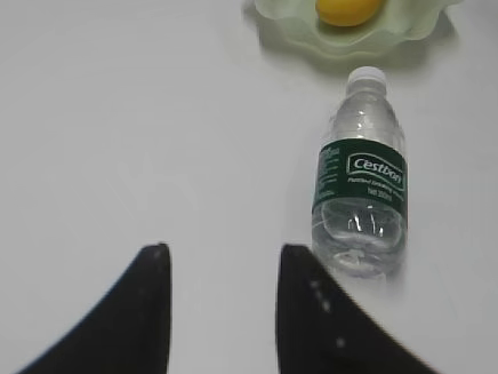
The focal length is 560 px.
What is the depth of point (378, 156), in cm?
36.7
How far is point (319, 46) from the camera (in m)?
0.530
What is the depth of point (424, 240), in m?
0.402
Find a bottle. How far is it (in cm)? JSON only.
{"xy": [361, 196], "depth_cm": 34.8}
